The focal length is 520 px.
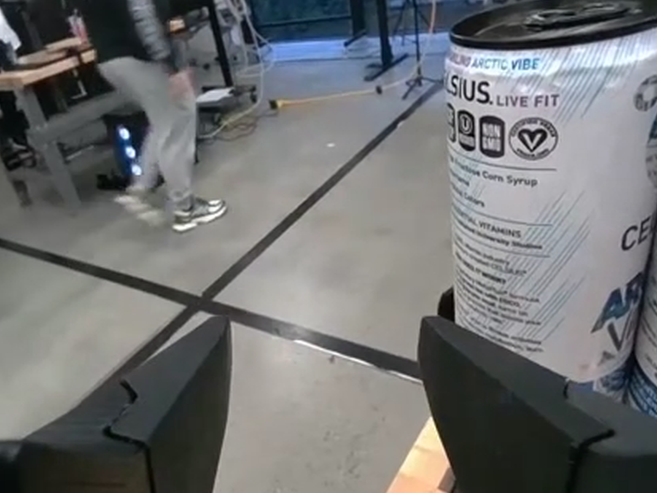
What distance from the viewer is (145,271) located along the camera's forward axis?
7.189 feet

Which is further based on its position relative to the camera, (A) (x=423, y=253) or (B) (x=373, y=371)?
(A) (x=423, y=253)

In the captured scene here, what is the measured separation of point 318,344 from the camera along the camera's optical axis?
5.443ft

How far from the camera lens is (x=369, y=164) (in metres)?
2.733

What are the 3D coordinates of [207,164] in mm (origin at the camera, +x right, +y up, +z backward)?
(-752, 506, -3121)

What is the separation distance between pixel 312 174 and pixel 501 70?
2652 mm

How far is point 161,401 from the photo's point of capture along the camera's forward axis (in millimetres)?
66

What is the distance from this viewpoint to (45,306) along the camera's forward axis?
81.72 inches

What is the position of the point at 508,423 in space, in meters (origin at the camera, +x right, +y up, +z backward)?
(0.025, -0.025, -0.074)

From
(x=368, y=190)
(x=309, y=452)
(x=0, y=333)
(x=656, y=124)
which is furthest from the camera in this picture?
(x=368, y=190)

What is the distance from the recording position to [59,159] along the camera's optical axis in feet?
8.940

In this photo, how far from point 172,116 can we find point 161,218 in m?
0.622

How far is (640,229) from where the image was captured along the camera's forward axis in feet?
0.481

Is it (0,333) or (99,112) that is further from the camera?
(99,112)

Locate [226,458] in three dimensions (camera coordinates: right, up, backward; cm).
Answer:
(-27.5, -56.8, -134.9)

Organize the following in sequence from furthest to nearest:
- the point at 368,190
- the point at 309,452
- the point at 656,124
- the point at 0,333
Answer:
the point at 368,190 → the point at 0,333 → the point at 309,452 → the point at 656,124

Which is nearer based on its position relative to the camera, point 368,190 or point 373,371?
point 373,371

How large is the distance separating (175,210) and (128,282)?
54.5cm

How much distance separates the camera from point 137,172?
285.0 cm

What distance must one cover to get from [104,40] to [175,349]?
2194mm

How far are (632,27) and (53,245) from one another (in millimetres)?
2832

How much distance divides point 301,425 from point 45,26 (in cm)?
297.4

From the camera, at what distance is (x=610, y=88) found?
0.396 feet
